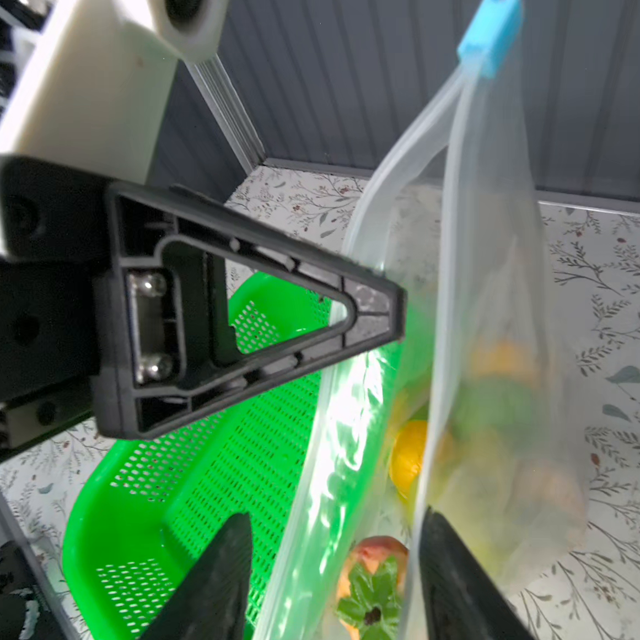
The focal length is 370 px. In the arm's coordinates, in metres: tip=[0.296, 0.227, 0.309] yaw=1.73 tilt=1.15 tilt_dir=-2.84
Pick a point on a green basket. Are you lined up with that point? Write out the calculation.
Green basket: pixel (162, 492)
Going straight down, the gripper lands at: (439, 600)
Offset right in the image ≈ -0.297 m
Offset up in the image ≈ 0.103 m
Image right, in the arm's axes = (cos(yaw), sin(yaw)) = (cos(1.73), sin(1.73)) = (-0.159, 0.987)
Image up, in the arm's axes = (-sin(yaw), cos(yaw)) = (-0.987, -0.159)
Move = offset right × image right + offset up × image up = -0.297 × (-0.159, 0.987) + 0.103 × (-0.987, -0.159) = (-0.054, -0.310) m
Target = tip + move = (0.296, 0.227) + (-0.054, -0.310) = (0.242, -0.083) m
Distance to move = √((-0.054)² + (-0.310)²) = 0.315 m
Lined up (within 0.02 m)? 0.315 ≥ 0.02, so no
